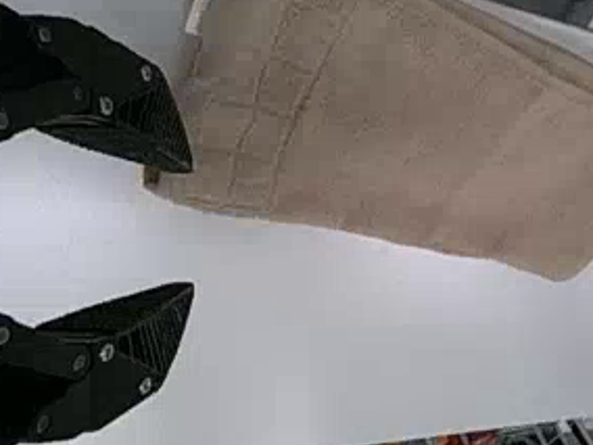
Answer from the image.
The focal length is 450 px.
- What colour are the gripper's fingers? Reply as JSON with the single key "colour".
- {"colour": "black"}
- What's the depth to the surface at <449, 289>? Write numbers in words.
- eighteen inches
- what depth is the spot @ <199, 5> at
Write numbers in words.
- ten inches
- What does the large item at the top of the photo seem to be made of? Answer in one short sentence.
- It seems to be made of soft fabric.
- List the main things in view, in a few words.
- Gripper fingers, folded cloth, white surface
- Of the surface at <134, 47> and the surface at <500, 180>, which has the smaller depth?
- the surface at <134, 47>
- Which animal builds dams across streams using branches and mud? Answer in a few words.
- The beaver
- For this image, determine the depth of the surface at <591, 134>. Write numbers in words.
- thirteen inches
